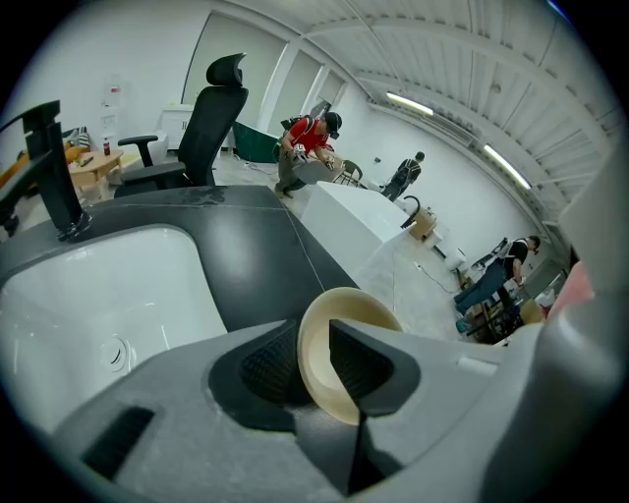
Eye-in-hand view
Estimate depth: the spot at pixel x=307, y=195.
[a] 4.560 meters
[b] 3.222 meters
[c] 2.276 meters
[c] 2.276 meters
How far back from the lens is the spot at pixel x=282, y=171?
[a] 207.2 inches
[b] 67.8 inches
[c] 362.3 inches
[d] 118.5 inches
[b] 67.8 inches
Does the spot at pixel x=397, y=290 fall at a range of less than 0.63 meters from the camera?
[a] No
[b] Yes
[a] No
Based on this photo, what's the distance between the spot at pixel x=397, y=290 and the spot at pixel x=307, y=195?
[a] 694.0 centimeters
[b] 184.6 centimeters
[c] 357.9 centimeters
[b] 184.6 centimeters
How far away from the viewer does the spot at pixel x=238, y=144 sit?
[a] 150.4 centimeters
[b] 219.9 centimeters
[b] 219.9 centimeters
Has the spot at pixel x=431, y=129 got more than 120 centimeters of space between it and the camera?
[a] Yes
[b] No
[a] Yes
